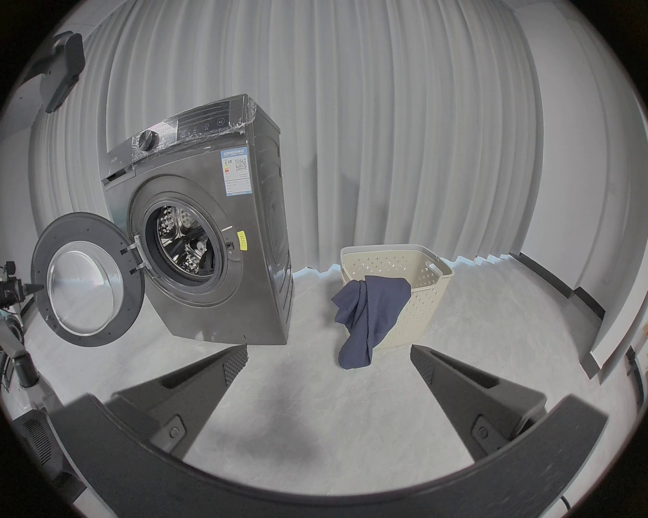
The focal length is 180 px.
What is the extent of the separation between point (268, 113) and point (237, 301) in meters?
0.857

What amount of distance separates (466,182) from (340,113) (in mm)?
921

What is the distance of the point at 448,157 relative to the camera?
2.711ft

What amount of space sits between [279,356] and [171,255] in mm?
633

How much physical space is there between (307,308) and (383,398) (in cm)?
54.1

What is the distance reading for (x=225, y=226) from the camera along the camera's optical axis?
1.394 ft

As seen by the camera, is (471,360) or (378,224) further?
(378,224)

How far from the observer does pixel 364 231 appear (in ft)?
3.388

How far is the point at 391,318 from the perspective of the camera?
0.484 meters

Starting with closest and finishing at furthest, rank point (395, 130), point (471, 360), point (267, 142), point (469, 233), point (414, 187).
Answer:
point (267, 142) → point (471, 360) → point (395, 130) → point (414, 187) → point (469, 233)

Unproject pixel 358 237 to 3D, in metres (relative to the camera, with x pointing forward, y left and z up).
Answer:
(1.037, -0.208, 0.129)

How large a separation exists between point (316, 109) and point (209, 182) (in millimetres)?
665

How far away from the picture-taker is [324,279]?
111.3 cm

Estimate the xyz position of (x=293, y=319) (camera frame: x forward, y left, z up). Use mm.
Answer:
(817, 150, -294)

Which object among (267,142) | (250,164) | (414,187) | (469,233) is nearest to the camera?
(250,164)

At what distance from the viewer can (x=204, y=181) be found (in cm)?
35.8

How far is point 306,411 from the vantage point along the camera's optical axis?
0.450 metres

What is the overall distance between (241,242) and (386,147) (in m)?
0.874

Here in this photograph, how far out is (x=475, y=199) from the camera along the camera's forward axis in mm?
950

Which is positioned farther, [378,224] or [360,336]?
[378,224]

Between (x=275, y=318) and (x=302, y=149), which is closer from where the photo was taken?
(x=275, y=318)

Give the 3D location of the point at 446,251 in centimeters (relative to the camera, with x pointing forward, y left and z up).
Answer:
(118.7, -94.9, 5.9)

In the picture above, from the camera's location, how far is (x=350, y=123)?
765 mm
